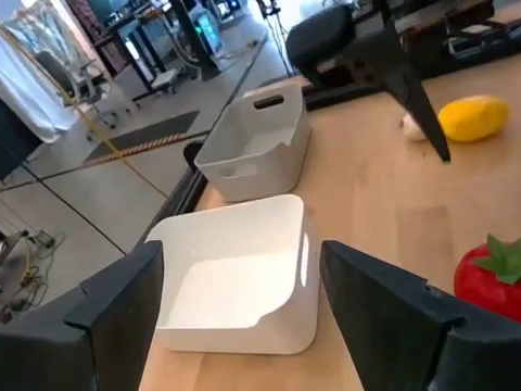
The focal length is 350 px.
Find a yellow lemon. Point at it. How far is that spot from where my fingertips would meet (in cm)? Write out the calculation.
Where the fingertips would meet: at (248, 260), depth ≈ 11.0 cm
Yellow lemon: at (474, 117), depth ≈ 38.7 cm
Ahead = object depth − fingertip depth = 38.7 − 11.0 = 27.7 cm
Right of the fingertips ≈ 27.8 cm
Down from the fingertips ≈ -10.9 cm
Straight-line distance = √(ahead² + right² + down²) = √(27.7² + 27.8² + (-10.9)²) = 40.7 cm
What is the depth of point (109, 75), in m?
4.528
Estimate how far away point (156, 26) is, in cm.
425.5
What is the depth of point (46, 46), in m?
4.197
